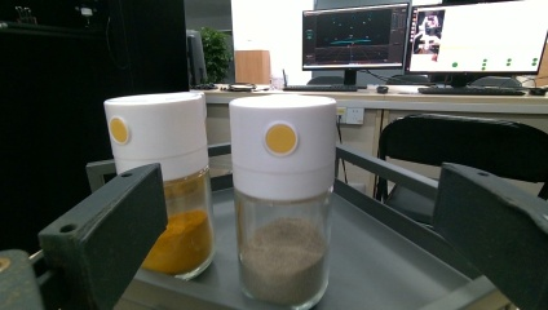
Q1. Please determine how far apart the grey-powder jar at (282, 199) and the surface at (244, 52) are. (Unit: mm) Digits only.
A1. 3833

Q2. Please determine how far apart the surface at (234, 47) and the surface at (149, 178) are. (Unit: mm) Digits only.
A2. 4204

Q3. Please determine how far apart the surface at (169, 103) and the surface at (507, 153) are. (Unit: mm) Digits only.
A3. 862

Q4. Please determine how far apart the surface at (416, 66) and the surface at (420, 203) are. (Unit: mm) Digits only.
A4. 914

